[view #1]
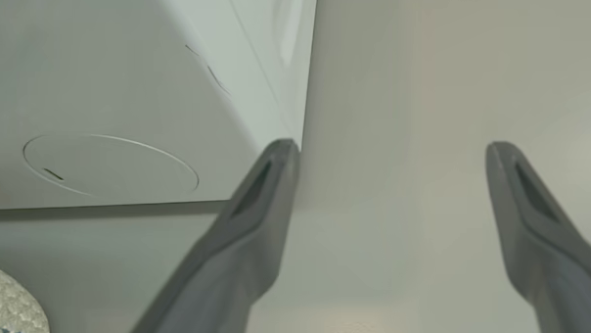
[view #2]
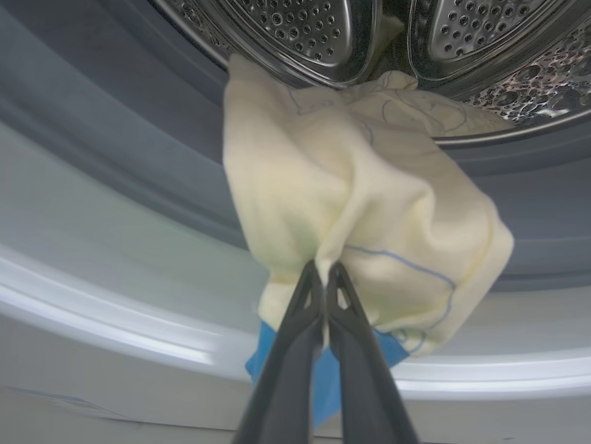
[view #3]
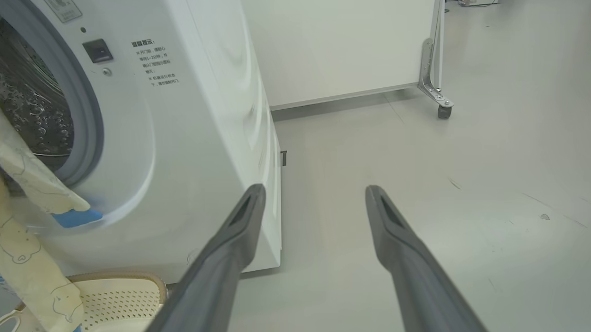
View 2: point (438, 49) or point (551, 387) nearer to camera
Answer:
Point (551, 387) is closer.
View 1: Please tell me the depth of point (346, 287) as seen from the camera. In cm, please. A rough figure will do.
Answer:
Depth: 37 cm.
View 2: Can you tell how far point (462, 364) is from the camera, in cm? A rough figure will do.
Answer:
That's 14 cm.
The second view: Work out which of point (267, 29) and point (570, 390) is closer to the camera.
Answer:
Point (570, 390) is nearer the lens.
